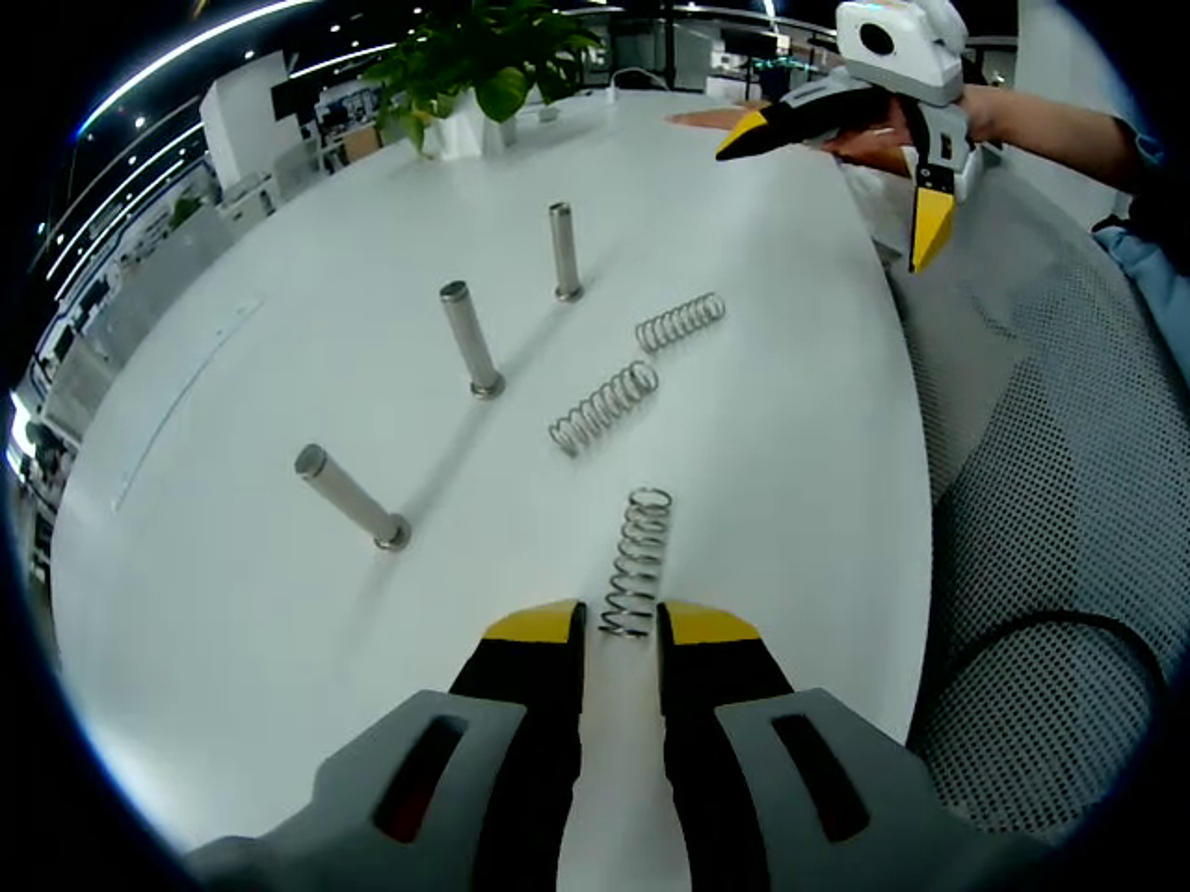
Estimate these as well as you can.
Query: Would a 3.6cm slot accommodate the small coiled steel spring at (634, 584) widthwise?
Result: yes
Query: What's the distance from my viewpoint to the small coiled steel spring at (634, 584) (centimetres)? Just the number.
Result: 13.0
